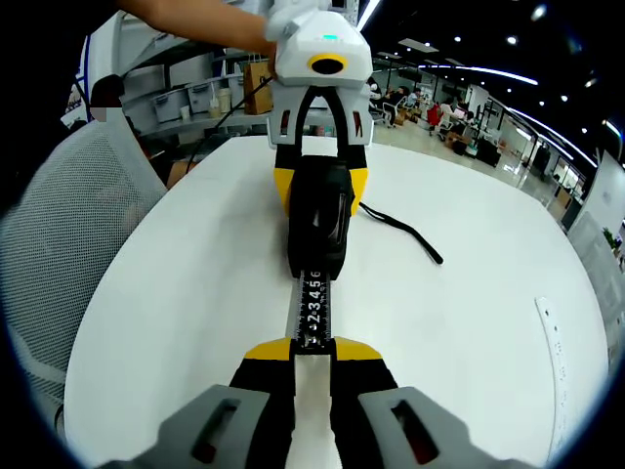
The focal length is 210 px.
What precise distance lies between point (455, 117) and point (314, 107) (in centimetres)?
463.6

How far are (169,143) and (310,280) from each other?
1.832m

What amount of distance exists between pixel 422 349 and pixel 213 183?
34.9cm

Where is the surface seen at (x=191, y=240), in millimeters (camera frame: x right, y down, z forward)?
(-139, -3, 205)

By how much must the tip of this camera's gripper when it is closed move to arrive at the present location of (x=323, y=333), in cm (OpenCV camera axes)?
(0.2, -0.3, 0.0)

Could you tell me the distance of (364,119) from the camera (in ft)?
0.543

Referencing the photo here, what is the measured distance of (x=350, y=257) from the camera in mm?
202

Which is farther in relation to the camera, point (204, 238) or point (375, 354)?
point (204, 238)

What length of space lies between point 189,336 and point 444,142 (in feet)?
17.063

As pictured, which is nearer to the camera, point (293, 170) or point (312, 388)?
point (312, 388)

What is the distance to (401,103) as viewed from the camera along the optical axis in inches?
147.42

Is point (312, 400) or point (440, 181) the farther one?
point (440, 181)

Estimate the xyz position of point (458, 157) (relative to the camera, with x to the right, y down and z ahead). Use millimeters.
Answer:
(2730, -1629, 2994)

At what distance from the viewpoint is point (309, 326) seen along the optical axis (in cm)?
12.9

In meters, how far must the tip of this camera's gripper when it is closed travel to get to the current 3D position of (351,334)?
0.033

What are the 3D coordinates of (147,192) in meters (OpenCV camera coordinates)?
(-0.274, -0.083, 0.251)

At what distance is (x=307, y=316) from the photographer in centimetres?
13.6

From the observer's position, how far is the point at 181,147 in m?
1.306

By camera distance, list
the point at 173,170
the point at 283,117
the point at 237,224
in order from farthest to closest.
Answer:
the point at 173,170 > the point at 237,224 > the point at 283,117

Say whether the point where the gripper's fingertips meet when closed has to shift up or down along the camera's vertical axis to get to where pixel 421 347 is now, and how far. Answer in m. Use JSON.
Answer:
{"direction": "down", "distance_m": 0.023}

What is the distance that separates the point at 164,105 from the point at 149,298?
5.119 ft

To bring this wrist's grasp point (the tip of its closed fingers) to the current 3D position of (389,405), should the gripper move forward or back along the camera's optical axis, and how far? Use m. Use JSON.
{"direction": "back", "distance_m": 0.078}

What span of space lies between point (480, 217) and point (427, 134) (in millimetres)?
4982

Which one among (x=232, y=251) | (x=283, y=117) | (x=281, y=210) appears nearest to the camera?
(x=283, y=117)

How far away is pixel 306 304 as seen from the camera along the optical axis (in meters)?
0.143

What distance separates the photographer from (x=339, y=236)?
6.03 inches

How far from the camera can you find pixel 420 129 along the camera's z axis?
408.8 cm
